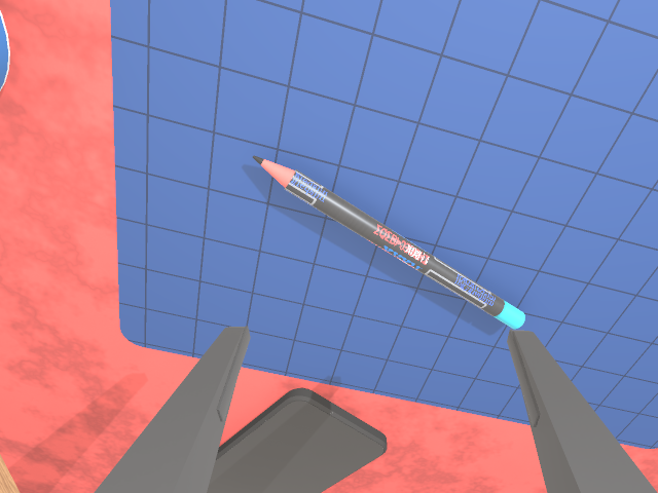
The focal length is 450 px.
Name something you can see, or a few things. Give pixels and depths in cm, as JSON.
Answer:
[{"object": "phone", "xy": [295, 448], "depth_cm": 26.4}, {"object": "pen", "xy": [392, 242], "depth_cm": 18.3}]

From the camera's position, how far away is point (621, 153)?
0.531 ft

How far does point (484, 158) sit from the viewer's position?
16.8 cm

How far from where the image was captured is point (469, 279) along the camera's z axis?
0.634 feet

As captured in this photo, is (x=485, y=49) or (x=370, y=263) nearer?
(x=485, y=49)

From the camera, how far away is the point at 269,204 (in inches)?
7.42

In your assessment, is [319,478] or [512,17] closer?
[512,17]

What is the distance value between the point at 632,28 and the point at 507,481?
262mm

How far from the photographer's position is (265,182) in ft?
0.601

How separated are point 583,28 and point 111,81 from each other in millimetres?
162

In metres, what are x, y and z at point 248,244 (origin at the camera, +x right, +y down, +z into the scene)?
(-0.035, -0.001, 0.200)

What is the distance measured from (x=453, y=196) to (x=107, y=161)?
137mm

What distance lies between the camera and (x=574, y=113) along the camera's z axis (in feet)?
0.512

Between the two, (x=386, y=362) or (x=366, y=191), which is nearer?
(x=366, y=191)

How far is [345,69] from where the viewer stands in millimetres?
157

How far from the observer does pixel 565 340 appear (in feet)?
0.699

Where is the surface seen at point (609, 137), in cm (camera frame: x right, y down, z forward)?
(10.3, -4.0, 15.9)

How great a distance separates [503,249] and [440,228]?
29mm
